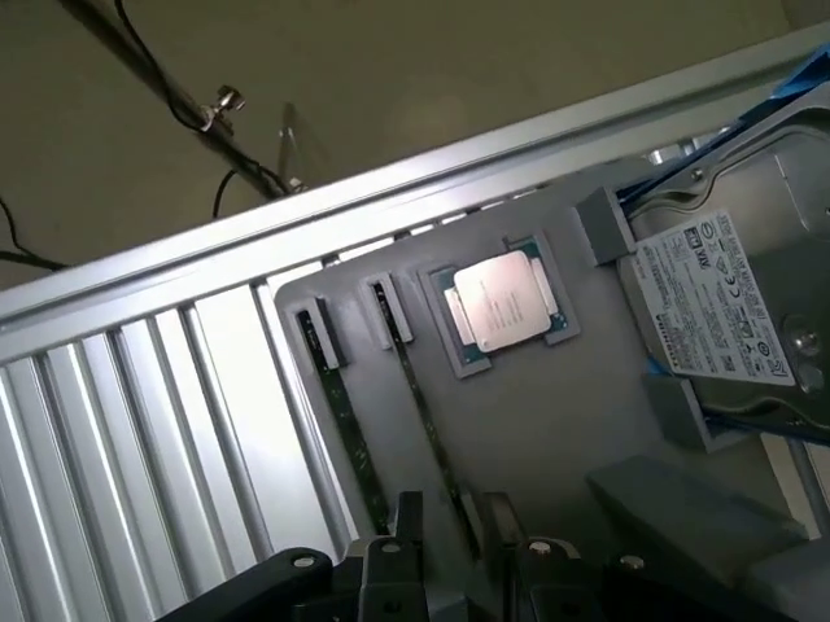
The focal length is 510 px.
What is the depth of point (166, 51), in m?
1.199
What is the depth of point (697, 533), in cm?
16.3
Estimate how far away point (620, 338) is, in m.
0.258
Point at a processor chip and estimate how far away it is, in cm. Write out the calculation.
Location: (506, 305)
Edges: (490, 260), (521, 340)
Apparent size = √((521 − 490)² + (340 − 260)²) = 86 px
True size ≈ 4.1 cm
Distance = focal length × true size ÷ apparent size = 510 × 4.1 ÷ 86 = 24.3 cm
